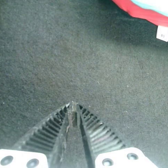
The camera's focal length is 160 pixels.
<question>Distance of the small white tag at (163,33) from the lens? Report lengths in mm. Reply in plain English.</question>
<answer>180 mm from the camera.</answer>
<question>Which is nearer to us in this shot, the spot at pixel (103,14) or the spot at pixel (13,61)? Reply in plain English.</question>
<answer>The spot at pixel (13,61) is the nearer one.</answer>
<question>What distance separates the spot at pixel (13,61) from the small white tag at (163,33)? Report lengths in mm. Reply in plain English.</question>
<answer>About 161 mm.</answer>
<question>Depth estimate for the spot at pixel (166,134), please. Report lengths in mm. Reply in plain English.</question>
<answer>Estimated at 164 mm.</answer>
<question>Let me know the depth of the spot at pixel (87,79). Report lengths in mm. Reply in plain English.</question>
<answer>Its depth is about 154 mm.</answer>
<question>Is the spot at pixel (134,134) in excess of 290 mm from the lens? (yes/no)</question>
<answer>no</answer>
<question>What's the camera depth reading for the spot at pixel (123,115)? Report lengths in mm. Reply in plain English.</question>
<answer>157 mm, roughly.</answer>
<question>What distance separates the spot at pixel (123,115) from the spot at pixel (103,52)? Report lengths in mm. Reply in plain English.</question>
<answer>Around 66 mm, point to point.</answer>
